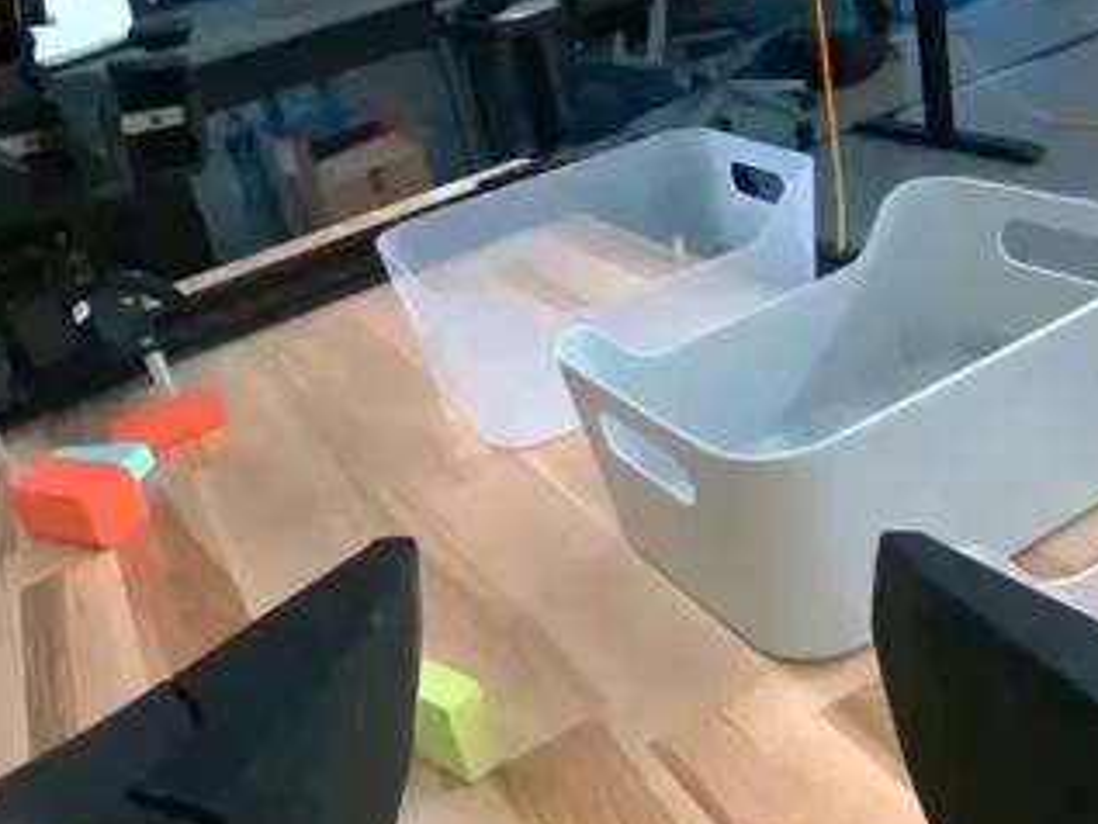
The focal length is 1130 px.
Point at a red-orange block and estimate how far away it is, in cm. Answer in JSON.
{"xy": [74, 500], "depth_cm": 52.9}
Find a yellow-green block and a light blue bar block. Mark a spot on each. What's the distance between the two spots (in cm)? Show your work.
Yellow-green block: pixel (458, 742), depth ≈ 33.2 cm
Light blue bar block: pixel (129, 455), depth ≈ 58.6 cm
Difference across the image ≈ 20.6 cm
Depth difference = 58.6 - 33.2 = 25.4 cm
Distance = √(difference across the image² + depth difference²) = √(20.6² + 25.4²) = 32.7 cm
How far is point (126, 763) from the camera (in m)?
0.064
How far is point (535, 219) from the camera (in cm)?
70.2
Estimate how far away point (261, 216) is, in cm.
356.3
